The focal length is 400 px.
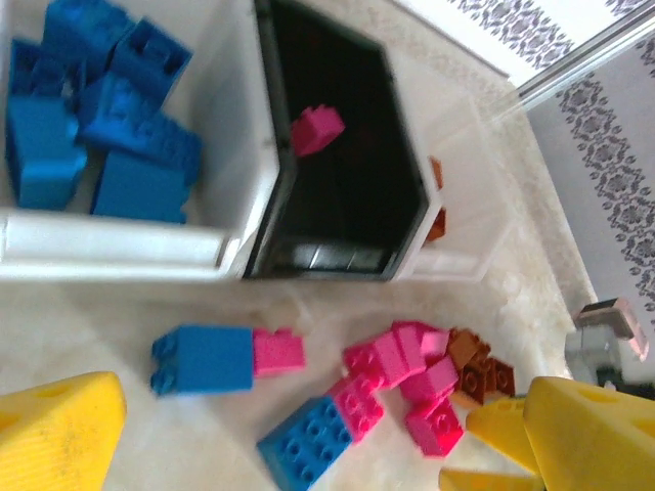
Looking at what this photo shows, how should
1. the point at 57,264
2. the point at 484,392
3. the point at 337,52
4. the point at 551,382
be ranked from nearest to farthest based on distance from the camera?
1. the point at 551,382
2. the point at 57,264
3. the point at 337,52
4. the point at 484,392

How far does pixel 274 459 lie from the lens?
8.42 inches

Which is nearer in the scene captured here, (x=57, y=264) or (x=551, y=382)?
(x=551, y=382)

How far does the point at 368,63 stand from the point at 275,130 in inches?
5.68

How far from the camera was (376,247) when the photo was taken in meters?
0.275

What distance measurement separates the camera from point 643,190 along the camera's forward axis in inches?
25.54

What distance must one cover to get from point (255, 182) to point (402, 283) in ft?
0.638

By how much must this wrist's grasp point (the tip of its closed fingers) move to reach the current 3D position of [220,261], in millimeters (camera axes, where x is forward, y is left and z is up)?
(114, 53, 28)

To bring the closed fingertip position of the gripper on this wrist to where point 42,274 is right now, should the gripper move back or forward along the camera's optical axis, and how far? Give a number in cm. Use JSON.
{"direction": "forward", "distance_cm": 7.2}

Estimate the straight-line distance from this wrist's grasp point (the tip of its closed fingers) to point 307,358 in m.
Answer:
0.175

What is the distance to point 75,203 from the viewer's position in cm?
20.8

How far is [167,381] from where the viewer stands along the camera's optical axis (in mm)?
183

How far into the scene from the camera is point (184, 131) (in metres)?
0.234

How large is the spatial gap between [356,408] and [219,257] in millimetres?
125

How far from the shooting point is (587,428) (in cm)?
7.4

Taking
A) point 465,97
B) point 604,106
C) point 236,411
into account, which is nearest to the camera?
point 236,411

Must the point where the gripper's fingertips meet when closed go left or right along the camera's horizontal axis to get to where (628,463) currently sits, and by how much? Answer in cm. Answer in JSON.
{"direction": "right", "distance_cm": 4.9}

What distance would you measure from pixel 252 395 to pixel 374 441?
0.320 ft

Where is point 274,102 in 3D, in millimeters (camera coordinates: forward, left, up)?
(214, 24, 78)

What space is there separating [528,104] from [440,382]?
2.359 feet

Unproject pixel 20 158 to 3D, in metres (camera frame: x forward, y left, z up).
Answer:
(0.160, 0.120, 0.036)

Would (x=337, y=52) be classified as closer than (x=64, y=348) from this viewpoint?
No

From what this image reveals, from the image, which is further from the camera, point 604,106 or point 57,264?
point 604,106

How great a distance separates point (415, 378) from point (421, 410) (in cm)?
2.3

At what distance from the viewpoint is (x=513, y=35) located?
665mm

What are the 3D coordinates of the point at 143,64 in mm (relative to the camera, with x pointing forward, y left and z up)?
(214, 95, 99)

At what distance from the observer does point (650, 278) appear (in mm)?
630
